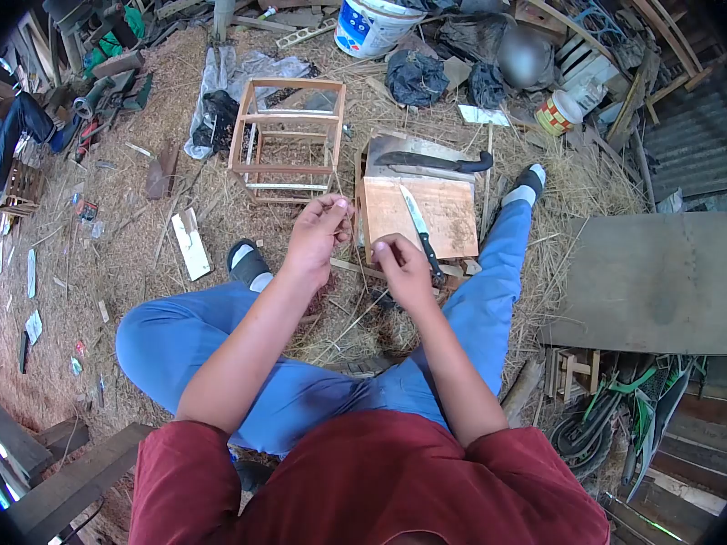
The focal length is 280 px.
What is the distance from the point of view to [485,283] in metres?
0.61

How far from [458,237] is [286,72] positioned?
2.725 feet

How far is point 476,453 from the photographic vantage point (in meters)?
0.32

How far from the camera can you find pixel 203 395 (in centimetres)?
26.9

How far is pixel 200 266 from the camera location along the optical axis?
73.3cm

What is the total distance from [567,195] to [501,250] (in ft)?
1.74

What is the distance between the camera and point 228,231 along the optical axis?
0.78 metres

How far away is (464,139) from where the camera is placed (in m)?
0.91

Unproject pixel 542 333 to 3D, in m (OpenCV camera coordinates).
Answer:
(0.679, 0.230, 0.886)

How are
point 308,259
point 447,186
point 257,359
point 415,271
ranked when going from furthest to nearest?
point 447,186 > point 415,271 > point 308,259 > point 257,359

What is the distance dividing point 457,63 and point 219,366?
51.43 inches

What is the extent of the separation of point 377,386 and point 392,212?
361mm

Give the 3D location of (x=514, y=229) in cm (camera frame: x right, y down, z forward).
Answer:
(46.0, -13.2, 75.4)

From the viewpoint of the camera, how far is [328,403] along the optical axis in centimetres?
41.2

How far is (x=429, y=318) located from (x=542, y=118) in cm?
119.0

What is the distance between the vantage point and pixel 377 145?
0.63 m

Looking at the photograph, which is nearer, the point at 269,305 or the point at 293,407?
the point at 269,305

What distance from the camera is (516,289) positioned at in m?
0.62

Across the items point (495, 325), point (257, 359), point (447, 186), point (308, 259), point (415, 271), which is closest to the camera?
point (257, 359)

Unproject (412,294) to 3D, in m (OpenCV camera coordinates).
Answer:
(0.073, 0.033, 0.409)

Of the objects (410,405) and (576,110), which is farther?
(576,110)

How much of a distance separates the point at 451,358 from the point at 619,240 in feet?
3.14

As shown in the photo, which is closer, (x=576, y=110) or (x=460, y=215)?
(x=460, y=215)
